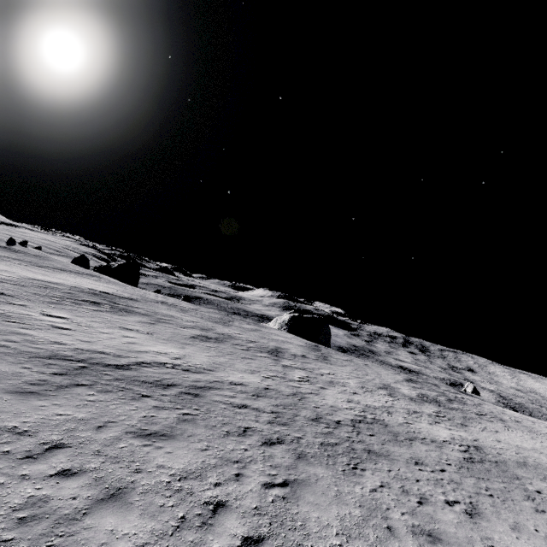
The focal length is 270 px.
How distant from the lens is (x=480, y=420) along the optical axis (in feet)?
77.0

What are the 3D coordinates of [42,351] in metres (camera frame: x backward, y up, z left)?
(-11.98, -3.43, 10.13)

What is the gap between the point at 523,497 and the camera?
1123cm

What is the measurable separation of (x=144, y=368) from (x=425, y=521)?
1233cm

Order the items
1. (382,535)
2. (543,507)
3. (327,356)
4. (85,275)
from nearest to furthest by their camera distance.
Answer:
(382,535), (543,507), (327,356), (85,275)

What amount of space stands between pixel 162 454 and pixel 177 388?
5016 mm

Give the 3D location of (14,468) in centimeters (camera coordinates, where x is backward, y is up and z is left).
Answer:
(-557, -398, 529)

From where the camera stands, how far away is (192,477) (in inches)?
269

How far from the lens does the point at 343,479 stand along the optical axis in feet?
28.7

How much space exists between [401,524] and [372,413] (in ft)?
34.2

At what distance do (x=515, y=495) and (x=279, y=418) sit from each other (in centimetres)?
1011

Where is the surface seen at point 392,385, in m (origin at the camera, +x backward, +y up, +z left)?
(-28.75, -11.81, -12.53)

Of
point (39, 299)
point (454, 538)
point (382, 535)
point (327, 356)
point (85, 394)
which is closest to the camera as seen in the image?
point (382, 535)

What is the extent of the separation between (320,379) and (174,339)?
12.5m

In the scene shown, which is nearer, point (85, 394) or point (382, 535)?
point (382, 535)

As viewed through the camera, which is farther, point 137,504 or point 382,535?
point 382,535

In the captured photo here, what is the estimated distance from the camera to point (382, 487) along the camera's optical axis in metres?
8.91

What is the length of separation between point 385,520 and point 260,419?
5.51 meters

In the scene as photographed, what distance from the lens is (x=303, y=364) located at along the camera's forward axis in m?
27.3

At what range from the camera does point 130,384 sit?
11250mm

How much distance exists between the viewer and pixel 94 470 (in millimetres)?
6141

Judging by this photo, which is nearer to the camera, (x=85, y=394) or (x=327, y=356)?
(x=85, y=394)

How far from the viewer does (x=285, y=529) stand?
238 inches
